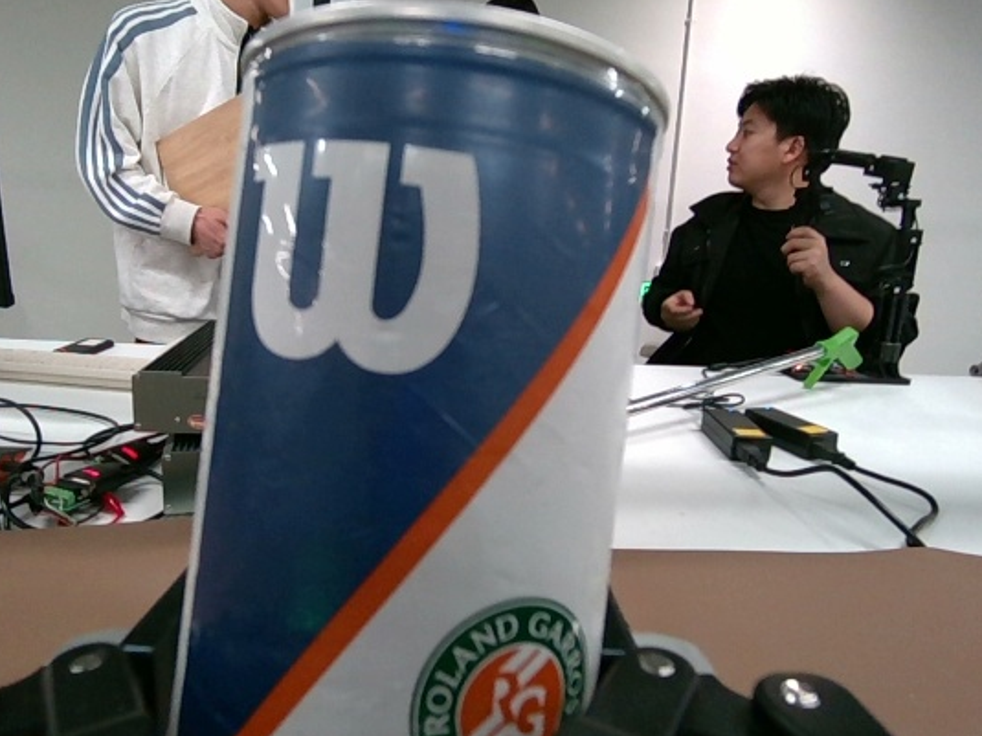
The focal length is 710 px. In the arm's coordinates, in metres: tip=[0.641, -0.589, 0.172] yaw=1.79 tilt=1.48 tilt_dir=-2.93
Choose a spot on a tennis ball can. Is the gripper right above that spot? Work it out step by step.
Tennis ball can: pixel (415, 351)
Spot straight below the gripper: below the picture
Error right in the picture ≈ 0.003 m
Error up in the picture ≈ -0.059 m, ignoring height (the point only appears above the landing spot because of the viewpoint)
Picture right, in the arm's axes = (cos(yaw), sin(yaw)) = (cos(1.79), sin(1.79)) = (-0.217, 0.976)
Picture up, in the arm's axes = (-sin(yaw), cos(yaw)) = (-0.976, -0.217)
Move = error right · picture right + error up · picture up = 0.003 · (-0.217, 0.976) + (-0.059) · (-0.976, -0.217) = (0.057, 0.016) m
Goal = tip + move = (0.641, -0.589) + (0.057, 0.016) = (0.698, -0.573) m
Length of the move = √(0.057² + 0.016²) = 0.059 m
Lined up (within 0.02 m)? 0.059 ≥ 0.02, so no
